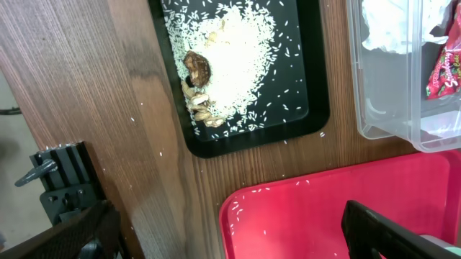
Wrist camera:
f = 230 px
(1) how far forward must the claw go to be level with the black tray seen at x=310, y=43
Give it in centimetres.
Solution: Still 26.1 centimetres.
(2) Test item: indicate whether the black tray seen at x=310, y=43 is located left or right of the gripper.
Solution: Looks like right.
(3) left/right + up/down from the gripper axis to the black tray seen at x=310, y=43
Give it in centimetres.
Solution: Go 10.6 centimetres right and 3.9 centimetres up.
